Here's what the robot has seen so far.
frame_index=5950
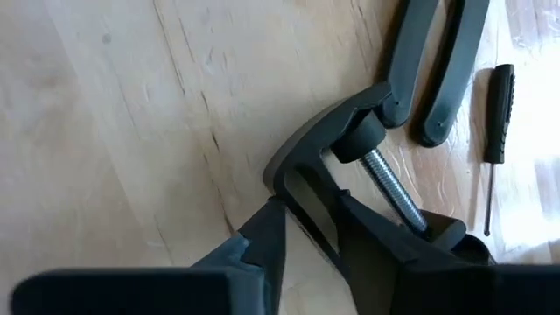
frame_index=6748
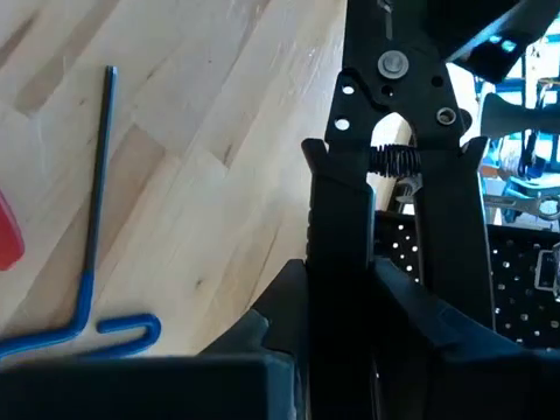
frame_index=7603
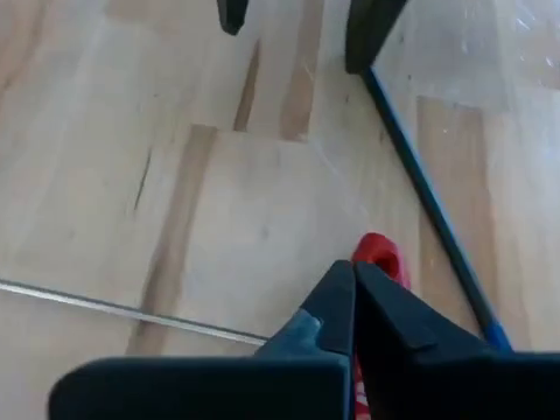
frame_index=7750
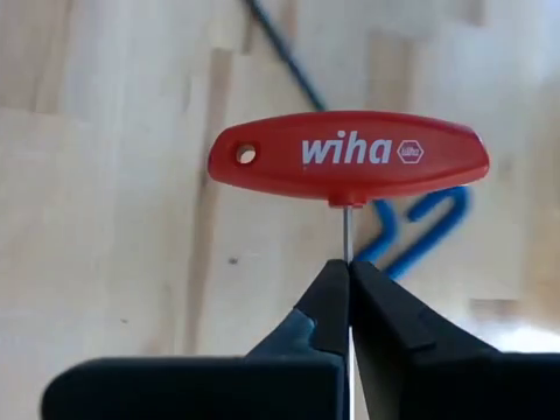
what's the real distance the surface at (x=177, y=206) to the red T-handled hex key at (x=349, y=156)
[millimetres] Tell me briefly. approx 112 mm
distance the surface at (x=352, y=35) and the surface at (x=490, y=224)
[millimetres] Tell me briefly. roughly 150 mm
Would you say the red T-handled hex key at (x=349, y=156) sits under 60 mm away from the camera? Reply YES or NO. NO
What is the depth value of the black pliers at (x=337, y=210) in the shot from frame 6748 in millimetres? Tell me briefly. Somewhere near 99 mm.
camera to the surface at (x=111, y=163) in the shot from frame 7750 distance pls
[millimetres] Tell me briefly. About 179 mm from the camera.
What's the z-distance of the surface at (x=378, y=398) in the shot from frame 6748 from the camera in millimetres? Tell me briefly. 87 mm, roughly.
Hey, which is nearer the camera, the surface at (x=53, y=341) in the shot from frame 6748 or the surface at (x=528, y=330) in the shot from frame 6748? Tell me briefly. The surface at (x=53, y=341) in the shot from frame 6748.
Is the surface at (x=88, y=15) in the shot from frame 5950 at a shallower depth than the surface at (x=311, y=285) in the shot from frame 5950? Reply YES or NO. YES
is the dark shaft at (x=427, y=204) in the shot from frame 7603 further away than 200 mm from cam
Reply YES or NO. NO
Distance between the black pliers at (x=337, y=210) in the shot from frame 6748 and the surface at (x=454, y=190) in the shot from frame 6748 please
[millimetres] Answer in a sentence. The distance is about 32 mm.
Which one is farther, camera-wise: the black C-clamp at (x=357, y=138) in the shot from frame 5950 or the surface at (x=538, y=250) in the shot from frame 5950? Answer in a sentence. The surface at (x=538, y=250) in the shot from frame 5950 lies farther out.
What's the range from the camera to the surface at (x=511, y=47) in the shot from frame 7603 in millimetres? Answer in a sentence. The surface at (x=511, y=47) in the shot from frame 7603 sits about 173 mm away.
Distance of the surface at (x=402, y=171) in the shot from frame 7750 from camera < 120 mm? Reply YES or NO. YES
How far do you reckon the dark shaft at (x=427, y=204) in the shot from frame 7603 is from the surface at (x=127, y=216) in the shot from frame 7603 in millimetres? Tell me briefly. Estimated: 102 mm.
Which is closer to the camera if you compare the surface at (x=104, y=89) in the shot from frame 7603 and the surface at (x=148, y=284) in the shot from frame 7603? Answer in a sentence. The surface at (x=148, y=284) in the shot from frame 7603 is nearer.
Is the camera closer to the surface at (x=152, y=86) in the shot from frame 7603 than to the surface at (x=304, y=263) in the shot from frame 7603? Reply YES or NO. NO
